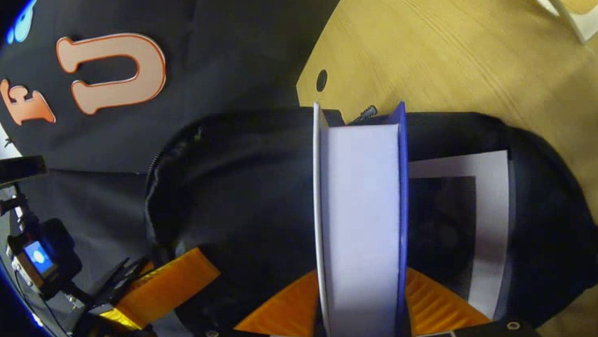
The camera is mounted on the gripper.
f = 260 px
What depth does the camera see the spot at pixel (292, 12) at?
Approximately 48.7 cm.
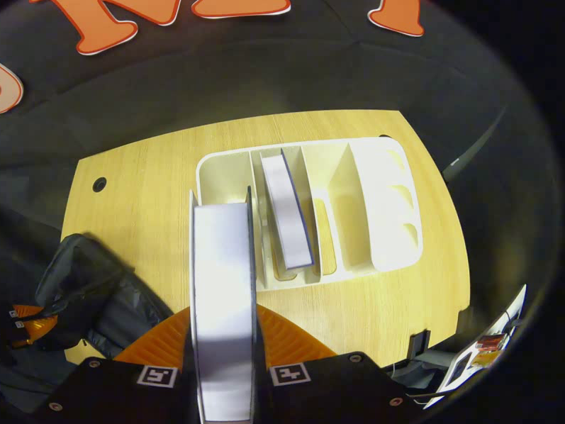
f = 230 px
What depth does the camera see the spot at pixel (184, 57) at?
Approximately 29.7 cm.
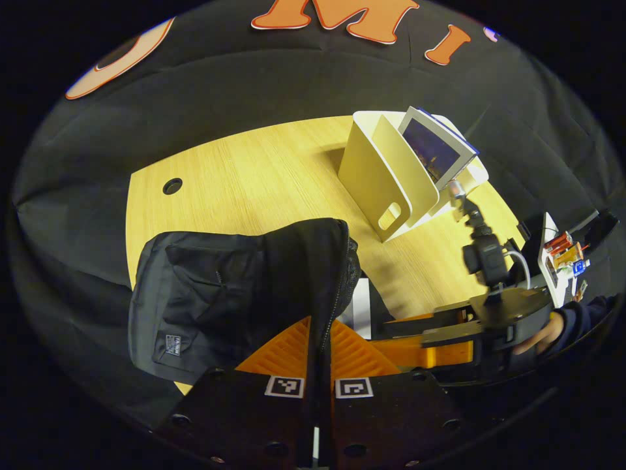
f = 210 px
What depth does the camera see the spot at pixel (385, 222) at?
Approximately 44.1 cm.
